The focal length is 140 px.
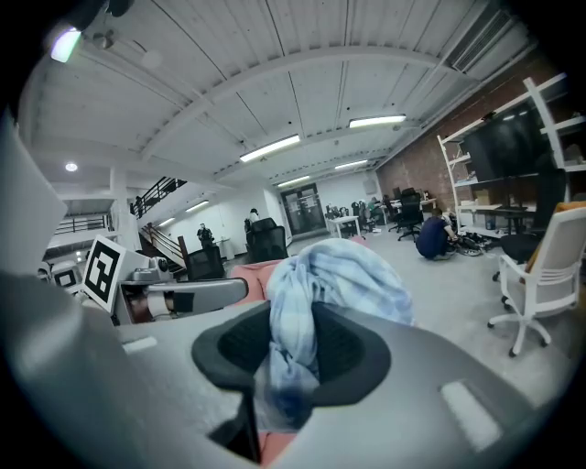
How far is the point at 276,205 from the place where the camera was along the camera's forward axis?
16.291 ft

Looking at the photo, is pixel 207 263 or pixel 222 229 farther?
pixel 222 229

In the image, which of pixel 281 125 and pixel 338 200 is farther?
pixel 338 200

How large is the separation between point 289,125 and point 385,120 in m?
1.943

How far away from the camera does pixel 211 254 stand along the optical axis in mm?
1737

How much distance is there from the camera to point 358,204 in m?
3.772

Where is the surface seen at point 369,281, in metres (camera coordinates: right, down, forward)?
(0.054, 0.034, 0.089)

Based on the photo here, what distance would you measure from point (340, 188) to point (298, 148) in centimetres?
225.2

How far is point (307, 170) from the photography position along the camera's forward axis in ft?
15.538

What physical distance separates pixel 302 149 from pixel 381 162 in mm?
3338

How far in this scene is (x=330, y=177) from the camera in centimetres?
473.2

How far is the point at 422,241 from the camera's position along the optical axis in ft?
5.272

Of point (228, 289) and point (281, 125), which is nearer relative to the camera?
point (228, 289)

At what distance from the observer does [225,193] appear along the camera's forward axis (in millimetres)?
4608

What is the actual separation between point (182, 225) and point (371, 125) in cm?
684.4

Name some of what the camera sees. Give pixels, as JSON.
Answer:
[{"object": "white office chair", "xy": [540, 276]}]

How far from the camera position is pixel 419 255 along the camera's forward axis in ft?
6.423

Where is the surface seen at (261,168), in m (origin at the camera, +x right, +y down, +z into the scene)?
(-1.005, -2.095, 4.038)
